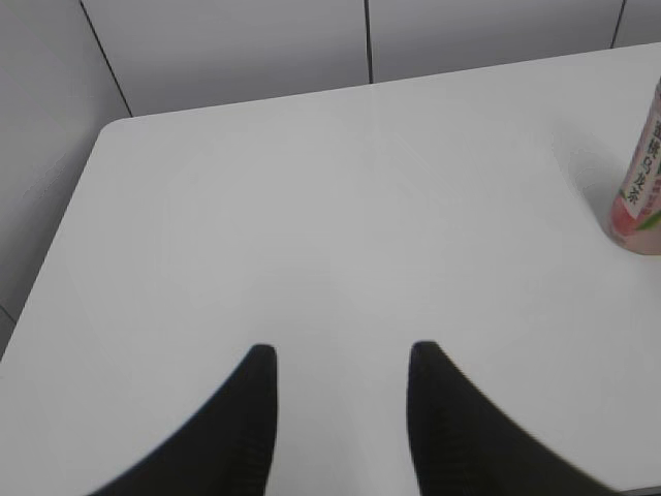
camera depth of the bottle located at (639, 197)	43.6 centimeters
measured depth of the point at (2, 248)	55.2 centimeters
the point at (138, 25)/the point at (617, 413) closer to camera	The point at (617, 413)
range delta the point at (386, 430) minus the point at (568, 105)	-26.3 centimeters
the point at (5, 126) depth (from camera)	56.8 centimeters
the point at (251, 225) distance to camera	54.1 centimeters
